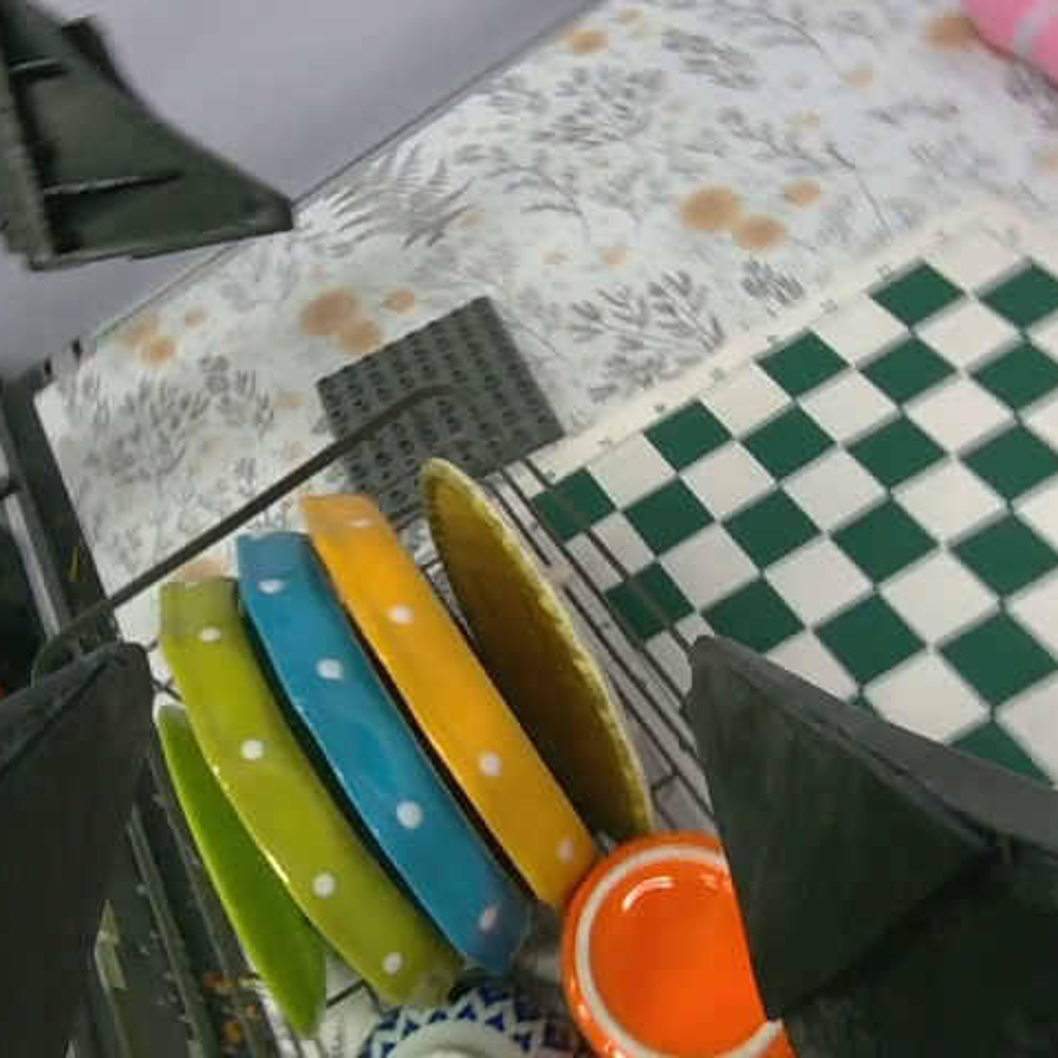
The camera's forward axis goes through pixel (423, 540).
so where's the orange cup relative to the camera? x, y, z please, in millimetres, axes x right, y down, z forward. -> (77, 137, 310)
